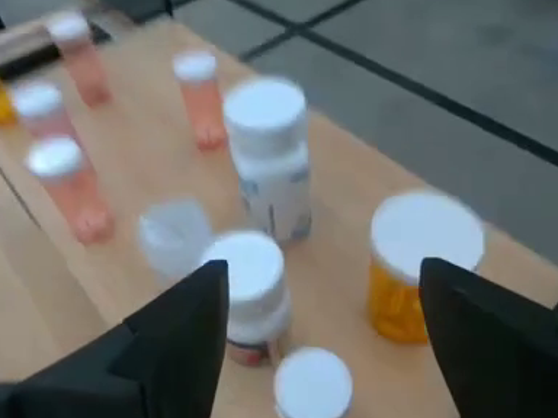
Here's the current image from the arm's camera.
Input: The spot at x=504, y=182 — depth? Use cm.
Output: Around 129.1 cm.
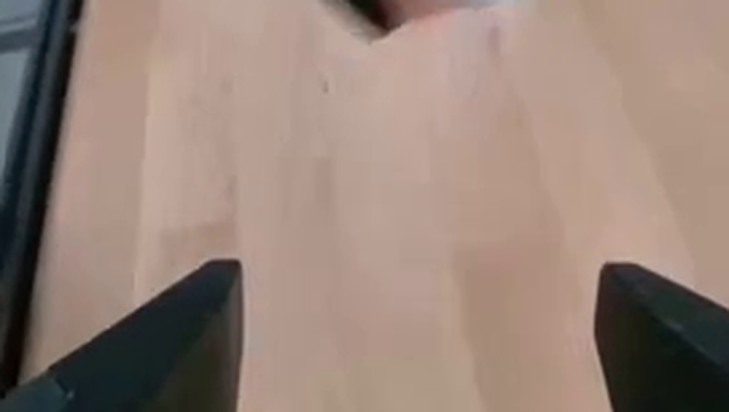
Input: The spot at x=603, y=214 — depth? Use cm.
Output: Around 36.8 cm.
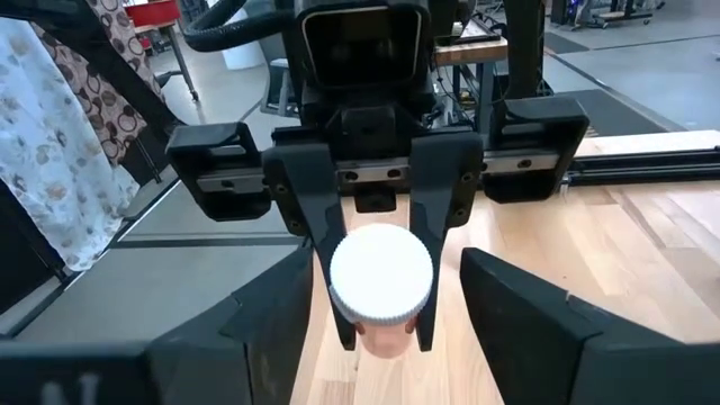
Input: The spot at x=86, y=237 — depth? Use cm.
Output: Around 218.7 cm.
